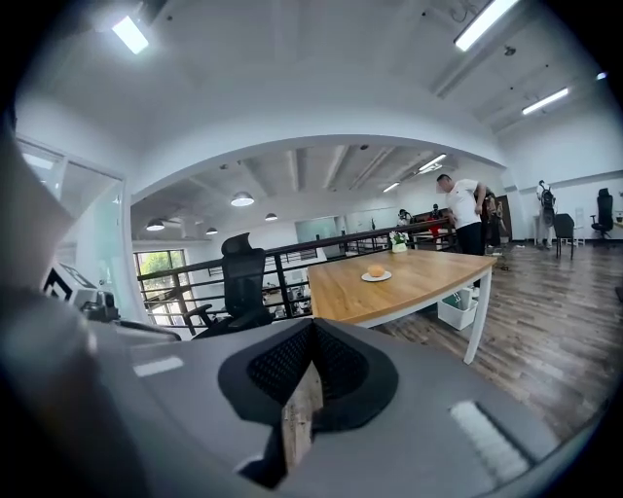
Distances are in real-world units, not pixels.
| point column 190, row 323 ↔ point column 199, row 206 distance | 5.28 m |
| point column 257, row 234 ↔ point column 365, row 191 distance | 5.52 m |
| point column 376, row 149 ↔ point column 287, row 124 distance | 3.62 m |
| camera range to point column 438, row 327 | 1.03 m |
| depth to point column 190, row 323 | 1.39 m |
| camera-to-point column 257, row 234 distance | 6.41 m |
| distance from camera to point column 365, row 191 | 6.69 m |
